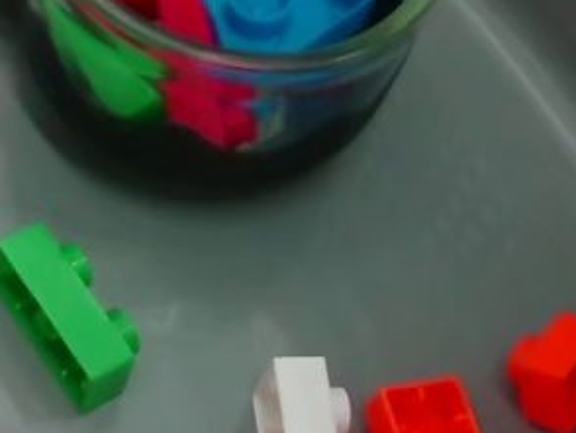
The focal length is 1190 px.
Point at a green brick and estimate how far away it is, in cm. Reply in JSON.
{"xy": [85, 341], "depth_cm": 19.2}
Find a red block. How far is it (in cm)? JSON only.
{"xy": [420, 424], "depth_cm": 20.1}
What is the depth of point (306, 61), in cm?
18.4
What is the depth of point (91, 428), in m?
0.20
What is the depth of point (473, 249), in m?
0.23
